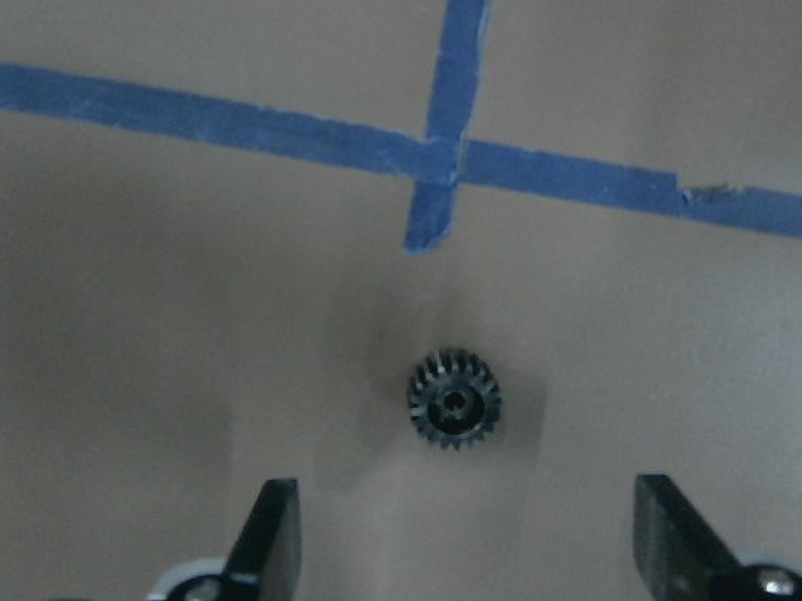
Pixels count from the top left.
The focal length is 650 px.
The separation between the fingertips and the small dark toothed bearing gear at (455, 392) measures 0.029 metres.
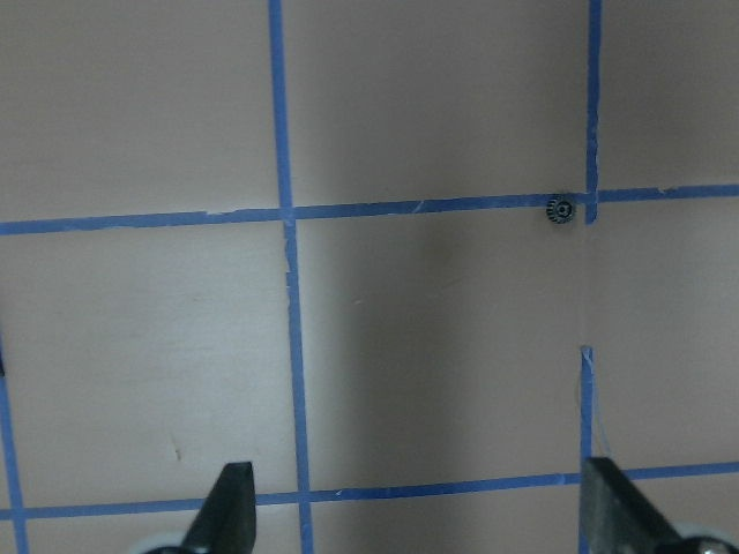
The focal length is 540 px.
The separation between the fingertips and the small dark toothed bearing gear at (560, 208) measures 0.320 metres.
